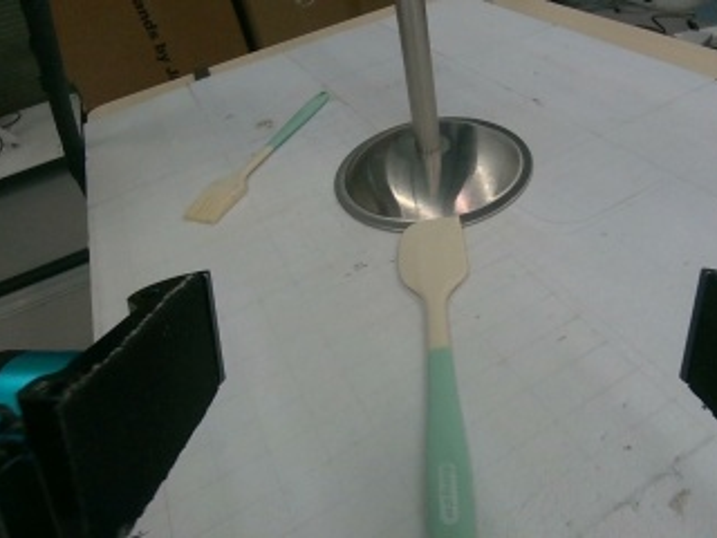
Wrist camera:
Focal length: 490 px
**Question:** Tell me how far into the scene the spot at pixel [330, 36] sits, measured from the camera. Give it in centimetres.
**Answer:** That's 62.2 centimetres.

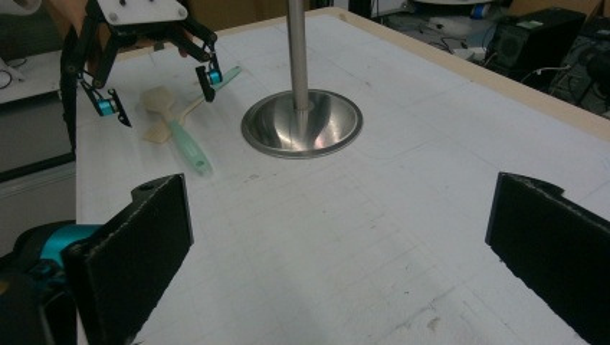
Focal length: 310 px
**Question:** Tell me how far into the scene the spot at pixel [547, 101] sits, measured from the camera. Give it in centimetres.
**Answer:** That's 39.2 centimetres.

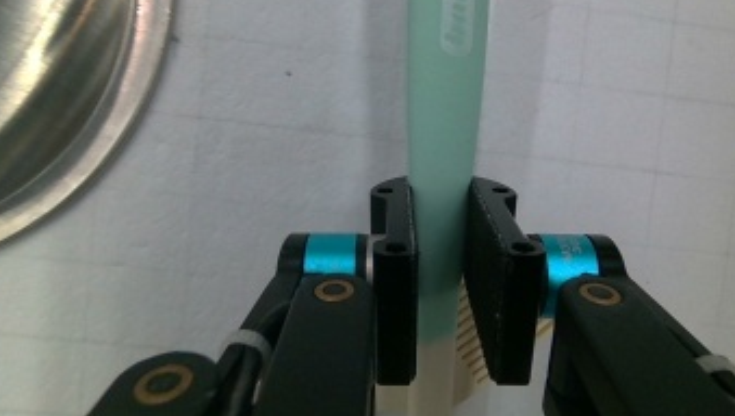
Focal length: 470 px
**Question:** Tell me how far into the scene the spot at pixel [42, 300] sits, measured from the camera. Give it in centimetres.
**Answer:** That's 12.0 centimetres.

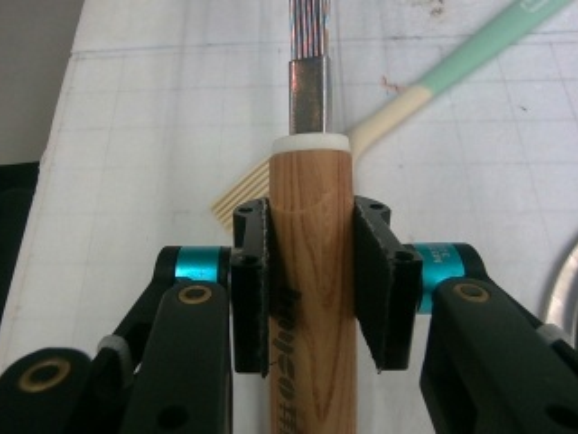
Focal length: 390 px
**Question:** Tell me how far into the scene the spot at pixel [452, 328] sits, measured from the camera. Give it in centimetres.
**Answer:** That's 6.5 centimetres.

